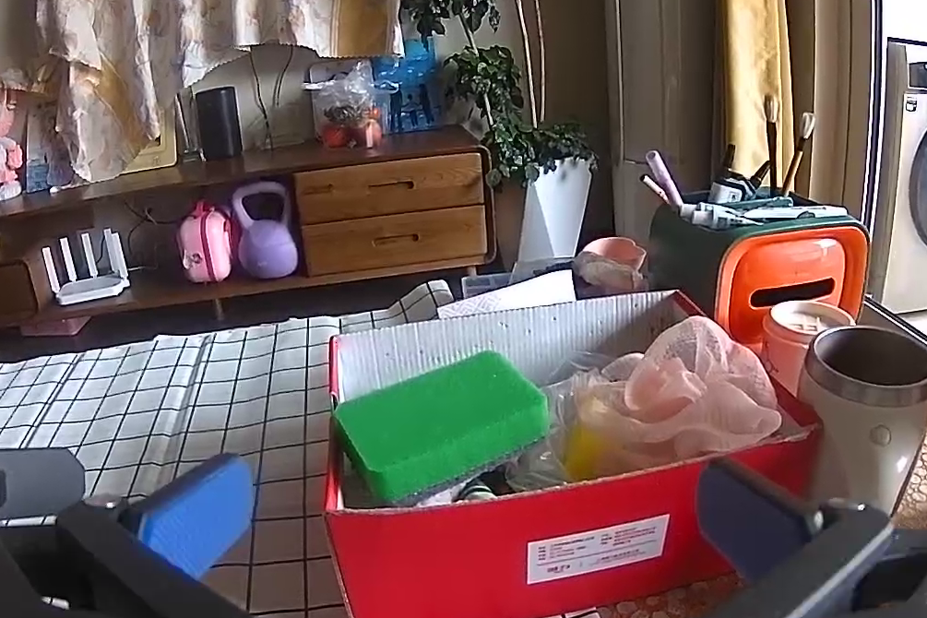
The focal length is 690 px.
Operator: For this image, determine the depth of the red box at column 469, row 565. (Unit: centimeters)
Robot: approx. 32.9 centimetres
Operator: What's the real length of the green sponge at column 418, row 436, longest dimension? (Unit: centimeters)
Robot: approx. 10.7 centimetres
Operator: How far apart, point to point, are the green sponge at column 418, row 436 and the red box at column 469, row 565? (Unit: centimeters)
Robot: approx. 7.1 centimetres
